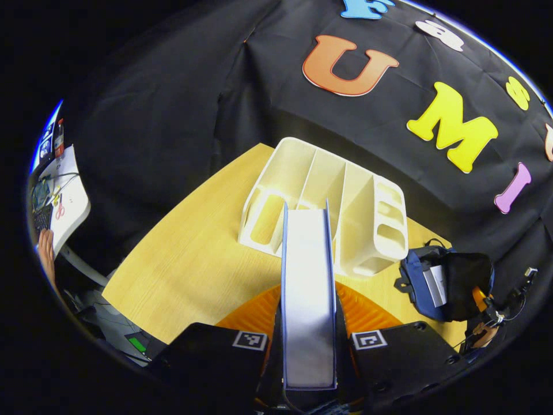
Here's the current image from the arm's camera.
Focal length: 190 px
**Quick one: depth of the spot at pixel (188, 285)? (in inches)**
10.9 in

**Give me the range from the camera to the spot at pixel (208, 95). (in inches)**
21.4 in

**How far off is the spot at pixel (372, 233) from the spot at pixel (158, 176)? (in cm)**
79.8 cm

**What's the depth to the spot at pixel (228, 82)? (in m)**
0.547 m

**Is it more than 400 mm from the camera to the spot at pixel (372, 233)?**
No

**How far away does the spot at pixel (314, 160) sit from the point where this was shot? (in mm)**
418 mm

